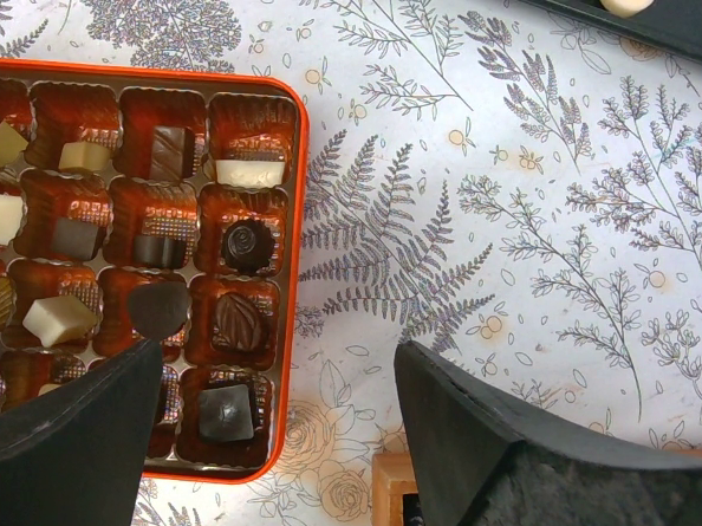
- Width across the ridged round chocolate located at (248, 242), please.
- 2.7 cm.
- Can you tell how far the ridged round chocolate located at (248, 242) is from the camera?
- 26.6 cm.
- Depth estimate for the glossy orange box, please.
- 25.8 cm.
